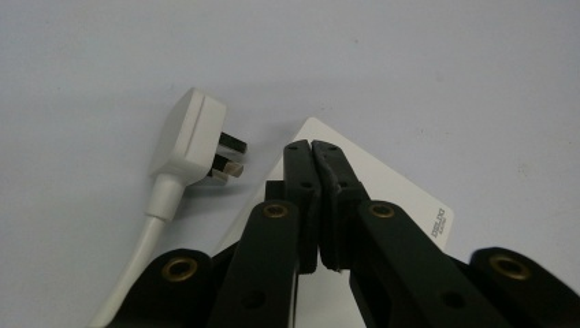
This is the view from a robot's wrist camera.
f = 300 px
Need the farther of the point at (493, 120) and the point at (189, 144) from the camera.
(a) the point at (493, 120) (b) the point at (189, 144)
a
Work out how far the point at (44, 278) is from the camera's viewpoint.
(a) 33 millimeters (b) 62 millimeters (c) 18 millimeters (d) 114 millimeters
d
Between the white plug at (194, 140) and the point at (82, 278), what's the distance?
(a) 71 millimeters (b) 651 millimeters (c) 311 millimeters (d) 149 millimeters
a
